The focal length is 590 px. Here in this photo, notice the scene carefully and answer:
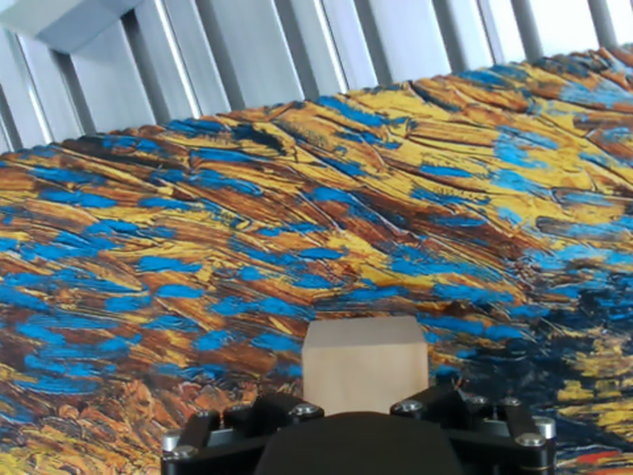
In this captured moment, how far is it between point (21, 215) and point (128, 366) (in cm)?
10.2

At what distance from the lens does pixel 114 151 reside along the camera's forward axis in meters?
0.34

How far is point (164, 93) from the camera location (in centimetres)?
33.5

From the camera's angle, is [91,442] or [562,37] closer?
[562,37]

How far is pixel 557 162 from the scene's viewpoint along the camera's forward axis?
1.075ft

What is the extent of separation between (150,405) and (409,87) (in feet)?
0.76

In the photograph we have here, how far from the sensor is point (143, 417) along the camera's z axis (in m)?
0.35

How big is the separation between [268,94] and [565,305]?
0.21 m

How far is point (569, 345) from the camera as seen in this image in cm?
33.5

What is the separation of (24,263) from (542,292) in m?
0.29

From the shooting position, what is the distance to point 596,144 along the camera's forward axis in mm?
326

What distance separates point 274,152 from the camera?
1.092ft

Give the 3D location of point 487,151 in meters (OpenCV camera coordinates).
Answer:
(0.096, -0.048, 0.329)

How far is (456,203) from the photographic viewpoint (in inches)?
13.07

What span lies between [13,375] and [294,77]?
0.23m

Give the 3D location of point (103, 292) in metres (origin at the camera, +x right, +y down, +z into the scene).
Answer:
(-0.119, 0.031, 0.345)

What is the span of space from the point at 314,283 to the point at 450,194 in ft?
0.30

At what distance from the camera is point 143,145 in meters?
0.34

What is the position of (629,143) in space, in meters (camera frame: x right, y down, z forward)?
(0.176, -0.053, 0.325)

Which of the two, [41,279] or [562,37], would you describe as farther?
[41,279]
